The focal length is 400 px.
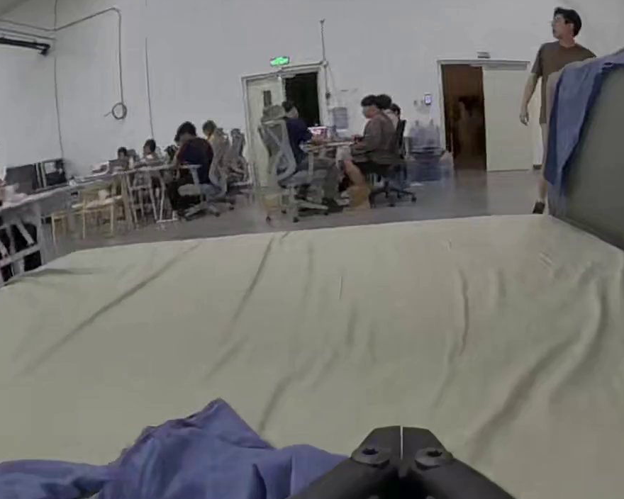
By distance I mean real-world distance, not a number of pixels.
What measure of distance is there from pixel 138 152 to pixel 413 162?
5329 millimetres

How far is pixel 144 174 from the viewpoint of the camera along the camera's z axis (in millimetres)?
5400

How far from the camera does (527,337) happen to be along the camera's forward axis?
535 mm

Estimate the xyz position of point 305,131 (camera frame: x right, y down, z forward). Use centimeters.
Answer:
(-9.0, -123.5, 414.9)

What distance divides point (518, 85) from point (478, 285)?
23.534ft

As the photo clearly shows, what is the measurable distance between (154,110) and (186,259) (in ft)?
23.61

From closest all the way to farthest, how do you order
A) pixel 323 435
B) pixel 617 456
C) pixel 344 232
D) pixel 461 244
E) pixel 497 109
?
pixel 617 456 → pixel 323 435 → pixel 461 244 → pixel 344 232 → pixel 497 109

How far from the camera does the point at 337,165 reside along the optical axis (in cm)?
434.1

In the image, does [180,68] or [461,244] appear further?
[180,68]

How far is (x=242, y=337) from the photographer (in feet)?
2.26

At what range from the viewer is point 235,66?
22.705ft

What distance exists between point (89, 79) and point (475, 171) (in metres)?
8.02

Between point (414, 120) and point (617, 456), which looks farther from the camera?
point (414, 120)

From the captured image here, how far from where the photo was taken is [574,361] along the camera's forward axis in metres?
0.45

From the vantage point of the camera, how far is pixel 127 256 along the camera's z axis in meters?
1.38

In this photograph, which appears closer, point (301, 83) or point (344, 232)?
point (344, 232)

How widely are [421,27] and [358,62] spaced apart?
4.234 feet

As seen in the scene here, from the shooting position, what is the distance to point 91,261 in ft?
4.52

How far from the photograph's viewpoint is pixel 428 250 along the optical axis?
101.5 cm

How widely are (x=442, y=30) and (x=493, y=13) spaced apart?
105.4 centimetres

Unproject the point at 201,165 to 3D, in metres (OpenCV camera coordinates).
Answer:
(-1.414, -1.034, 4.927)

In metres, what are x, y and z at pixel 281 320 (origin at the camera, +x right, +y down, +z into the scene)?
(-0.057, 0.129, 0.732)

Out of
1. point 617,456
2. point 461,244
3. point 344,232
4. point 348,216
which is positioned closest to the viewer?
point 617,456
